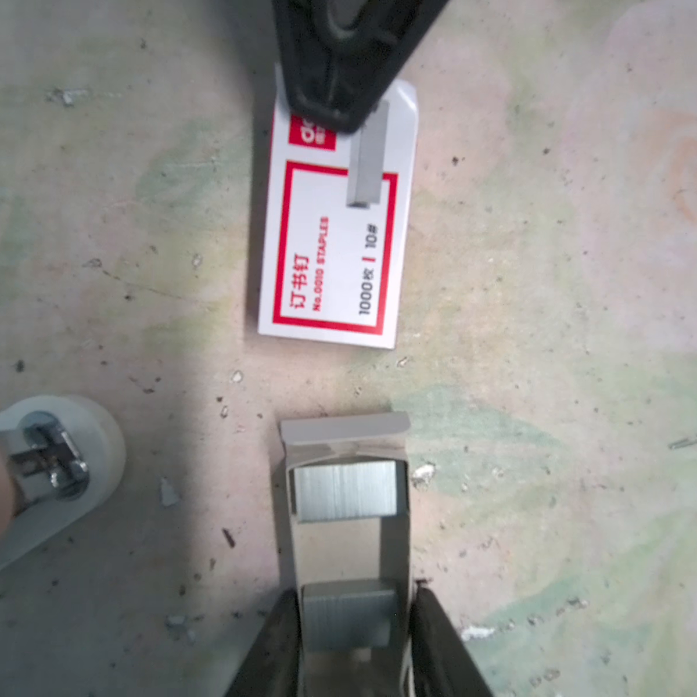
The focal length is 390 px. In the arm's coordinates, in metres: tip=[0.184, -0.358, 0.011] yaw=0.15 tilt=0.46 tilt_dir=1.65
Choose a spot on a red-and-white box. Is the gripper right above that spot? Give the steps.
Red-and-white box: at (331, 243)
Going straight down, the gripper lands at: (350, 606)
Error right in the picture ≈ -0.004 m
Error up in the picture ≈ 0.078 m
Picture right, in the arm's axes = (cos(yaw), sin(yaw)) = (cos(0.15), sin(0.15)) = (0.989, 0.149)
Picture up, in the arm's axes = (-sin(yaw), cos(yaw)) = (-0.149, 0.989)
Move = error right × picture right + error up × picture up = -0.004 × (0.989, 0.149) + 0.078 × (-0.149, 0.989) = (-0.016, 0.077) m
Goal = tip + move = (0.184, -0.358) + (-0.016, 0.077) = (0.168, -0.281) m
Length of the move = √((-0.016)² + 0.077²) = 0.079 m
Lined up (within 0.02 m)? 0.079 ≥ 0.02, so no
